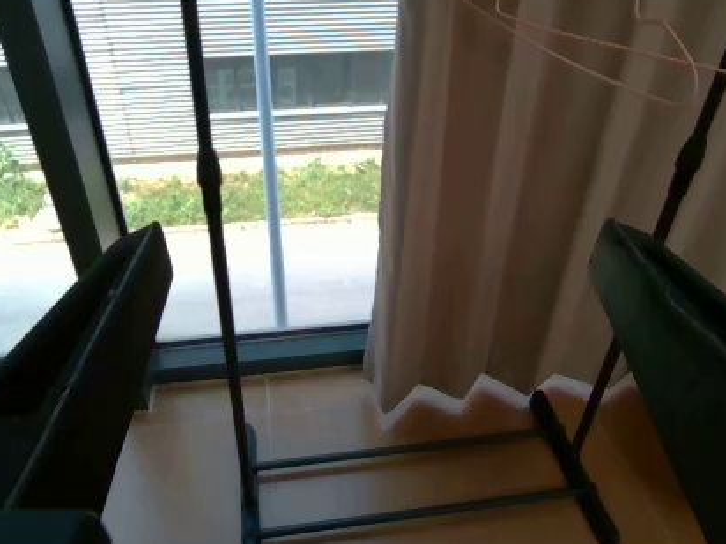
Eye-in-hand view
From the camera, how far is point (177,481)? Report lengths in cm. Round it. 137
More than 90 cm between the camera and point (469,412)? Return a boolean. True
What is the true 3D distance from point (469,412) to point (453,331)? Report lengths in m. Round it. 0.29
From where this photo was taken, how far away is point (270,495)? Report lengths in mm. 1360
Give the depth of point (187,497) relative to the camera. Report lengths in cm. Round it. 134
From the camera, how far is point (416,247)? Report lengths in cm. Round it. 121
